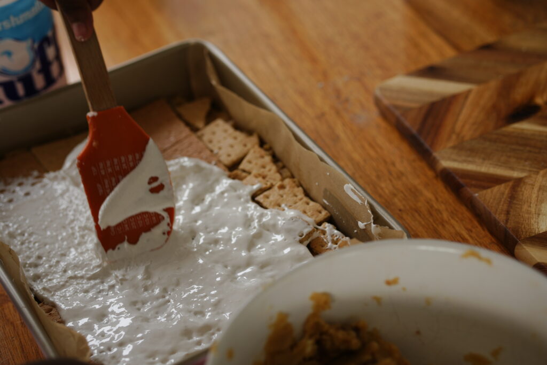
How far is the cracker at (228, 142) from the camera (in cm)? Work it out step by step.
Edge pixels: (211, 121), (244, 156)
Physical size ≈ 3.7 cm
Size in the image = √((244 - 211)² + (156 - 121)²) = 48 px
Focal length ≈ 1280 px
Distance from the camera = focal length × physical size / size in the image = 1280 × 3.7 / 48 = 98.7 cm
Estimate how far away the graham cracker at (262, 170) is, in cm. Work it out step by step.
Edge pixels: (252, 148), (272, 186)
Physical size ≈ 3.3 cm
Size in the image = √((272 - 252)² + (186 - 148)²) = 43 px
Distance from the camera = focal length × physical size / size in the image = 1280 × 3.3 / 43 = 98.2 cm
